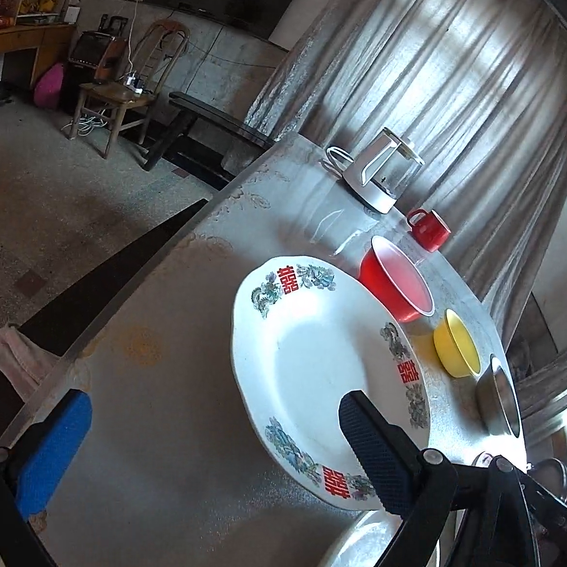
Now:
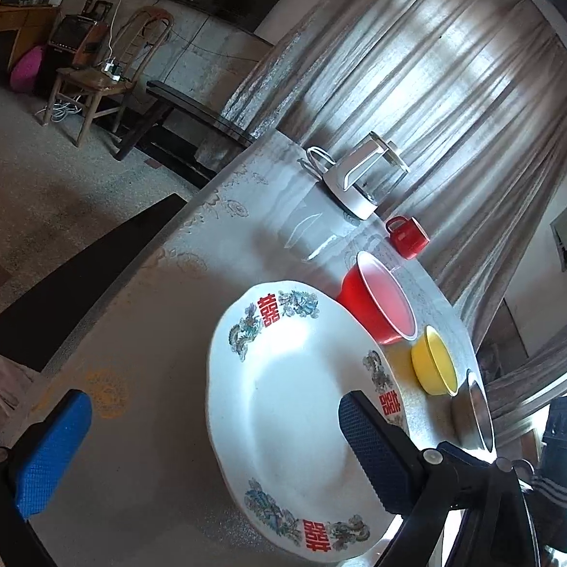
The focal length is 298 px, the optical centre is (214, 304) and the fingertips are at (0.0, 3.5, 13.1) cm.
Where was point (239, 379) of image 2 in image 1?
[262, 333]
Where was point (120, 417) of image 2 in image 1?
[155, 366]
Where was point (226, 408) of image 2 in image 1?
[249, 354]
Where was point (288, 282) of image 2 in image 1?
[305, 257]
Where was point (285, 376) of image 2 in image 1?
[306, 339]
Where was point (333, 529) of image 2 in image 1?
[353, 481]
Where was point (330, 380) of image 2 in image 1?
[350, 347]
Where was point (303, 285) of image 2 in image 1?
[320, 261]
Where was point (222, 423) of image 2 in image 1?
[245, 365]
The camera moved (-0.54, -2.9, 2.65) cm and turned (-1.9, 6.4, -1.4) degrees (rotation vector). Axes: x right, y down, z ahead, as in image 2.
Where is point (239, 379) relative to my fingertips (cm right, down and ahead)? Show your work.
Same point in image 1: (262, 333)
Lens distortion: small
With the camera's turn undone = (262, 333) rotated by (1.9, -6.4, 1.4) degrees = (228, 324)
Disparity in y = 324 − 379 = -55 px
Pixels from centre = 324 − 304 = 20 px
Depth = (focal length × move down − pixels from centre × move ahead) / disparity = (298 × (-2.9) − 20 × 2.65) / (-55) = (-864.2 − 53) / (-55) = -917.2 / (-55) = 16.7 cm
Right of the camera = (x − centre x) × depth / focal length = (239 − 214) × 16.7 / 298 = 1.4 cm
Down from the camera = (y − centre y) × depth / focal length = (379 − 304) × 16.7 / 298 = 4.2 cm
Offset = (right, down, depth) − fingertips = (1.4, 4.2, 16.7) − (0.0, 3.5, 13.1) = (1.4, 0.7, 3.6) cm
Between the fingers? no
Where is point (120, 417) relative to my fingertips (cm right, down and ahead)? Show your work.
Same point in image 1: (155, 366)
Lens distortion: too large to triangulate
Depth ≈ 14.2 cm
Right of the camera ≈ -4.9 cm
Down from the camera ≈ 5.9 cm
Offset = (right, down, depth) − fingertips = (-4.9, 5.9, 14.2) − (0.0, 3.5, 13.1) = (-4.9, 2.4, 1.1) cm
Between the fingers? no
